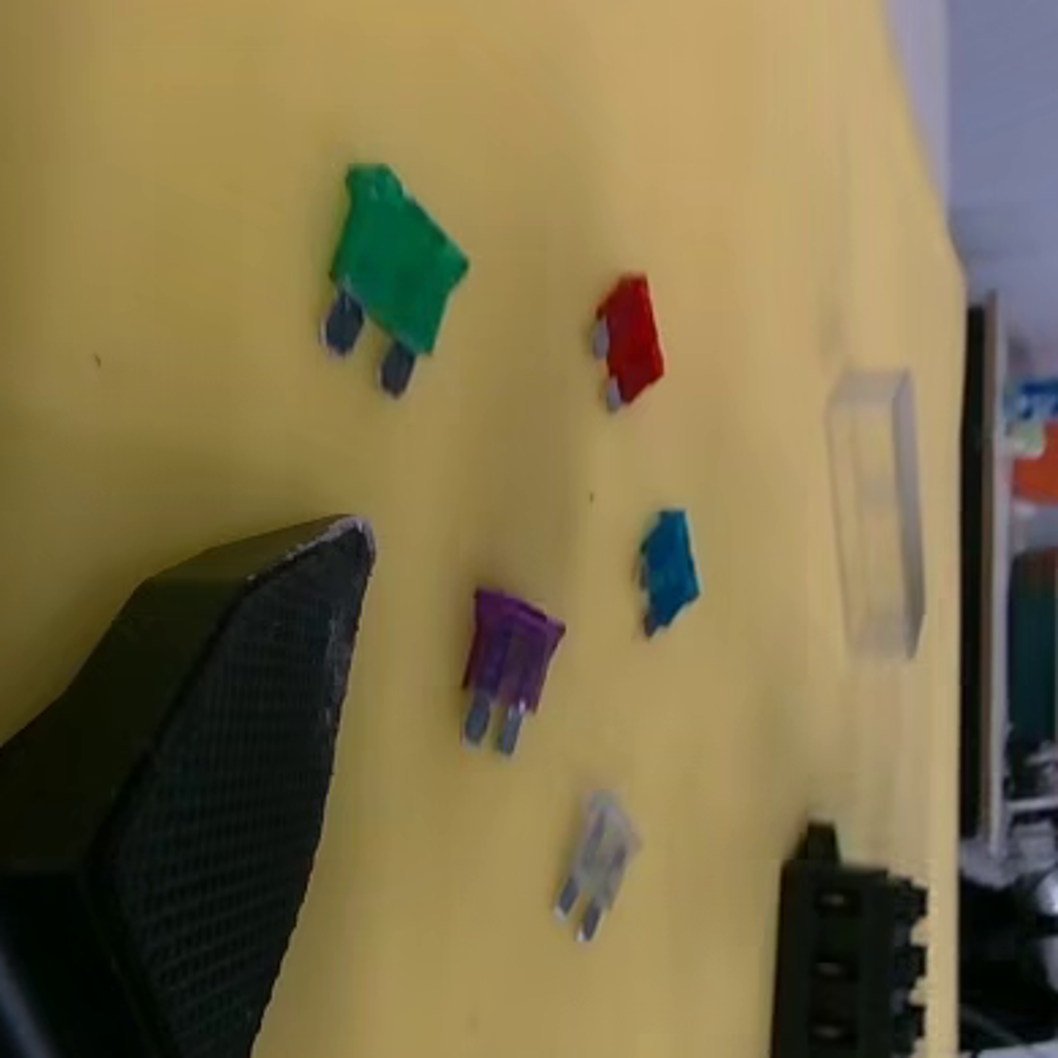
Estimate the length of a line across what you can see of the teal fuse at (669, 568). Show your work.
Actual size ≈ 2.1 cm
Opposite edges: (665, 509), (673, 620)
Apparent size = sqrt((673 - 665)^2 + (620 - 509)^2) = 111 px
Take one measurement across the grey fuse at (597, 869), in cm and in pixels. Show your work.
Actual size ≈ 2.3 cm
Opposite edges: (578, 939), (617, 801)
Apparent size = sqrt((617 - 578)^2 + (939 - 801)^2) = 143 px
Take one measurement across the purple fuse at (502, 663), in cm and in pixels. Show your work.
Actual size ≈ 1.9 cm
Opposite edges: (476, 742), (524, 600)
Apparent size = sqrt((524 - 476)^2 + (742 - 600)^2) = 150 px
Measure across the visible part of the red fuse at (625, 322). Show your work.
Actual size ≈ 2.0 cm
Opposite edges: (617, 280), (639, 392)
Apparent size = sqrt((639 - 617)^2 + (392 - 280)^2) = 114 px
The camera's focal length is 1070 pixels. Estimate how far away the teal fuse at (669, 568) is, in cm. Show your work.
Distance = focal length * actual size / apparent size = 1070 * 2.1 / 111 = 20.2 cm
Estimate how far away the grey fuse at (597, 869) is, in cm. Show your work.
Distance = focal length * actual size / apparent size = 1070 * 2.3 / 143 = 17.2 cm
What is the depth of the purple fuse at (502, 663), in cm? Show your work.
Distance = focal length * actual size / apparent size = 1070 * 1.9 / 150 = 13.6 cm
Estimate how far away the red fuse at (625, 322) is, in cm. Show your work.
Distance = focal length * actual size / apparent size = 1070 * 2.0 / 114 = 18.8 cm
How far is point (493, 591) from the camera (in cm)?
14.0
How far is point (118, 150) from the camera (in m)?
0.086
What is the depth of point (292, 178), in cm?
10.5
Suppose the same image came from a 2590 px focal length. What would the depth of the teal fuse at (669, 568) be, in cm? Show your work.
Distance = focal length * actual size / apparent size = 2590 * 2.1 / 111 = 49.0 cm
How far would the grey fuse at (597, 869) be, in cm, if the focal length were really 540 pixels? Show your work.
Distance = focal length * actual size / apparent size = 540 * 2.3 / 143 = 8.7 cm
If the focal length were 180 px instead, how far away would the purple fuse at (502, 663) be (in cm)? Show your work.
Distance = focal length * actual size / apparent size = 180 * 1.9 / 150 = 2.3 cm
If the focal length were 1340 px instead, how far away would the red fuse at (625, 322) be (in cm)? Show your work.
Distance = focal length * actual size / apparent size = 1340 * 2.0 / 114 = 23.5 cm
